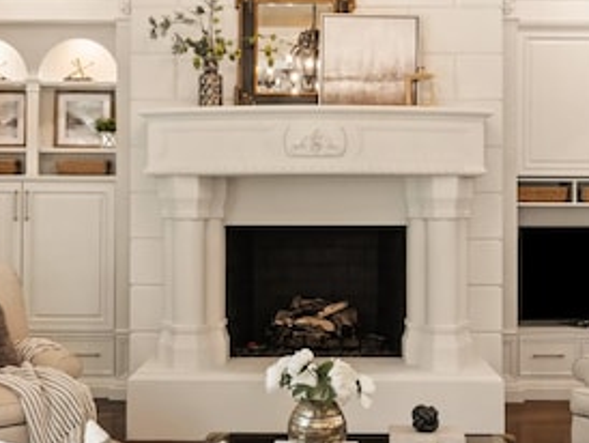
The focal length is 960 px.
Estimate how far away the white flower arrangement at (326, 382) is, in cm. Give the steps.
Endpoints: (264, 376), (375, 385)
Physical size ~ 38.8 cm
Size in pixels = sqrt((375 - 264)**2 + (385 - 376)**2) = 111 px
Distance = focal length * physical size / size in pixels = 960 * 38.8 / 111 = 335.6 cm
